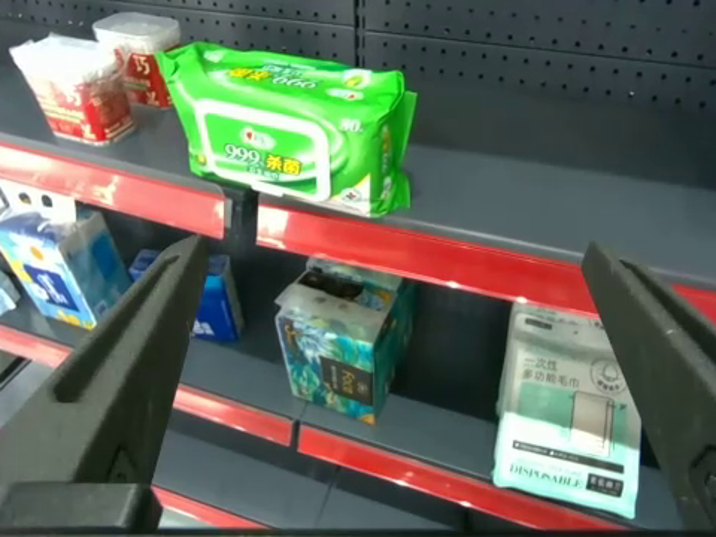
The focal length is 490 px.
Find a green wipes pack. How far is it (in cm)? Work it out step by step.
Pixel: (297, 121)
Opposite edges: (178, 112), (405, 147)
Size in pixels = √((405 − 178)² + (147 − 112)²) = 230 px
Real size ≈ 18.4 cm
Depth = focal length × real size / size in pixels = 490 × 18.4 / 230 = 39.2 cm
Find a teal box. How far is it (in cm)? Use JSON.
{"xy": [61, 255], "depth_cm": 72.2}
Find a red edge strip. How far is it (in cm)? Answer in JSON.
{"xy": [202, 512], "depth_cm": 96.9}
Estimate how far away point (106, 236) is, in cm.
78.8
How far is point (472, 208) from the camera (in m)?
0.422
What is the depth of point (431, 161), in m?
0.482
